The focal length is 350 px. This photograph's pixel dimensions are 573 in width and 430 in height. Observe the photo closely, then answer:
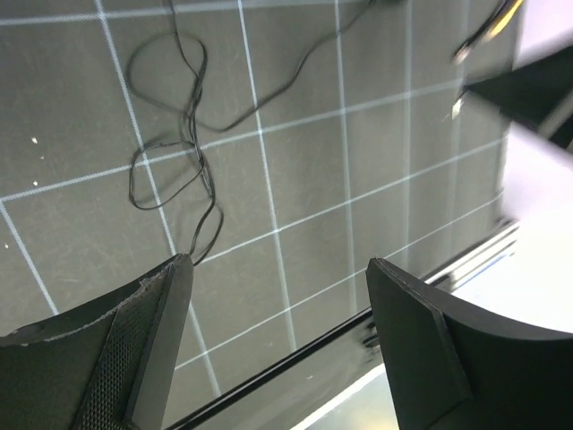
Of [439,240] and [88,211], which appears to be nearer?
[88,211]

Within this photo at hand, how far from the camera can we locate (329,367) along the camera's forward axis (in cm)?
50.7

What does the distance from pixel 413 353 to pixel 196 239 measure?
0.27m

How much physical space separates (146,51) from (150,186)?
0.349 feet

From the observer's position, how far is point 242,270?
377 mm

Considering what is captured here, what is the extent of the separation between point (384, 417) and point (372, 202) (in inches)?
16.84

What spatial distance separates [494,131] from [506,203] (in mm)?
181

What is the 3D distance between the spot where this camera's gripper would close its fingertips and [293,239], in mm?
253

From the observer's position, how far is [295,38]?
1.079 ft

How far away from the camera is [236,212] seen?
35.2 cm

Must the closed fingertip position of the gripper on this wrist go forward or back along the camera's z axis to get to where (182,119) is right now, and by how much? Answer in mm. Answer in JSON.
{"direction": "forward", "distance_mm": 147}

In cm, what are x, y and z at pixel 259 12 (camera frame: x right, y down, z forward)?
(-2.5, -17.7, 30.4)

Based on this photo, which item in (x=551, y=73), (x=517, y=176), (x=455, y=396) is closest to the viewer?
(x=455, y=396)

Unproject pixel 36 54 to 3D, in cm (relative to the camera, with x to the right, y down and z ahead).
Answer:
(-16.9, -10.9, 23.3)

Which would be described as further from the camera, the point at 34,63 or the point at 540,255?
the point at 540,255

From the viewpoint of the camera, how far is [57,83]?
0.24 metres

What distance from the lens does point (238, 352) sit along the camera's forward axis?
41.0cm

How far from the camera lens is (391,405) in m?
0.64

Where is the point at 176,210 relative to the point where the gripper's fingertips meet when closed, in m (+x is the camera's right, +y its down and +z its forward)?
(-0.097, -0.024, 0.169)

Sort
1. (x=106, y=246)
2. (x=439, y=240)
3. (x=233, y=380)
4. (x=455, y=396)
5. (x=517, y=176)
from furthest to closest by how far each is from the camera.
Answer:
(x=517, y=176) > (x=439, y=240) > (x=233, y=380) > (x=106, y=246) > (x=455, y=396)

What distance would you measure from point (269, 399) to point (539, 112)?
0.43m

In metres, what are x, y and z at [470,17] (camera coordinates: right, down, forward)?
(0.236, -0.257, 0.448)

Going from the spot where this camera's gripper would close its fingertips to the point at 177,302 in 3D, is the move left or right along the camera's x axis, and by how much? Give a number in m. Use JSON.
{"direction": "left", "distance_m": 0.036}

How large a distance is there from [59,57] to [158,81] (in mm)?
66

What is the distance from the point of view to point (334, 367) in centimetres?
51.3

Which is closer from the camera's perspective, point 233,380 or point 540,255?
point 233,380

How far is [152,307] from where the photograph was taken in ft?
0.34
